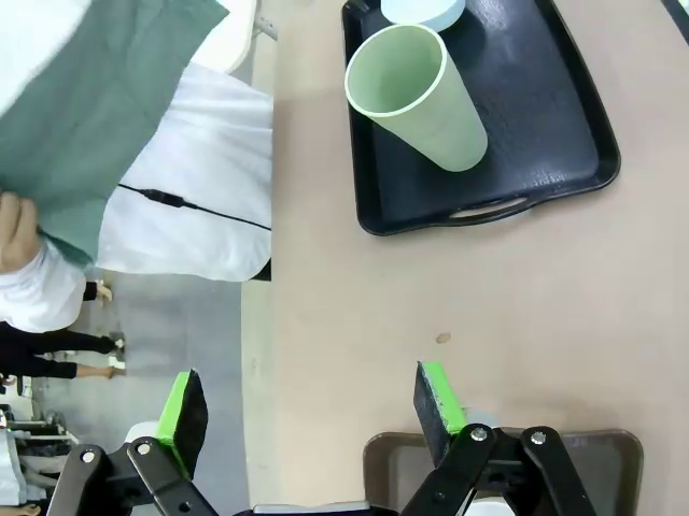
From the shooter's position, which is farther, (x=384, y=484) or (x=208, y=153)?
(x=208, y=153)

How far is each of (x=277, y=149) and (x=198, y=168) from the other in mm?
125

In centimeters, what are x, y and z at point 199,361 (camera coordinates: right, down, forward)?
(-71.1, 49.7, 191.3)

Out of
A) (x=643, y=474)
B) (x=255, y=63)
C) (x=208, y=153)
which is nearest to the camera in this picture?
(x=643, y=474)

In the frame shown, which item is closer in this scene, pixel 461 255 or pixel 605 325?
pixel 605 325

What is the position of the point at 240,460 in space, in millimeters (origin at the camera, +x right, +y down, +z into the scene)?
(-456, 928, 1672)

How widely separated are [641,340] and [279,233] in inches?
18.16

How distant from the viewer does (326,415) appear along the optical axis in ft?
1.504

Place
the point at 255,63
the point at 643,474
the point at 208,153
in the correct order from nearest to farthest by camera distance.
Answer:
the point at 643,474, the point at 208,153, the point at 255,63

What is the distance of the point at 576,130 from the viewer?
0.329m

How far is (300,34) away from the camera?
59.4cm

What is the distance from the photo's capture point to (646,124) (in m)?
0.286

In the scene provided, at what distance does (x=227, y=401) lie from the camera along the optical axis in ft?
5.778

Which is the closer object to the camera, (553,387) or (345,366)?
(553,387)

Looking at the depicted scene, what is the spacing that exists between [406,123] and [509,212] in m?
0.137

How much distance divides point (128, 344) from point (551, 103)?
2.700 m

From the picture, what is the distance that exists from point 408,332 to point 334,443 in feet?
0.554

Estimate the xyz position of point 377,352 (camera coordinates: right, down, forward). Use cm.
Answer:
(4.6, 9.6, 43.1)

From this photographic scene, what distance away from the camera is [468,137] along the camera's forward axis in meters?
0.333

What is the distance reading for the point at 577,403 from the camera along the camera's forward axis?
0.987 feet

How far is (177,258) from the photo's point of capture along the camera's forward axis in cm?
55.0

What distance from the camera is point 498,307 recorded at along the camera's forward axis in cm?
36.1

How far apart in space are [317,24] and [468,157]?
0.400 meters
